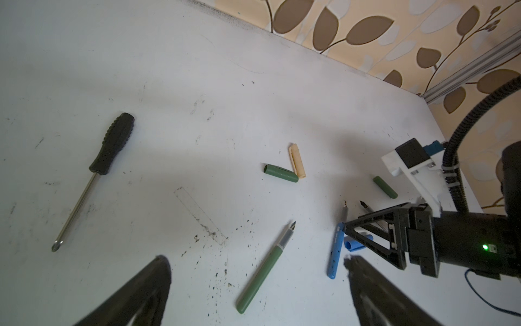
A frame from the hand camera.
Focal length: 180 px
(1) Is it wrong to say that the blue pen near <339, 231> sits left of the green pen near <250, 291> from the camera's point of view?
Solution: Yes
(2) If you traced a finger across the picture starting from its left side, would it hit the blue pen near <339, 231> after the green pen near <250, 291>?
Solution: Yes
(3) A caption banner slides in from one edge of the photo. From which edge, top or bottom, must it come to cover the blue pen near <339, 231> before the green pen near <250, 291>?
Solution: Top
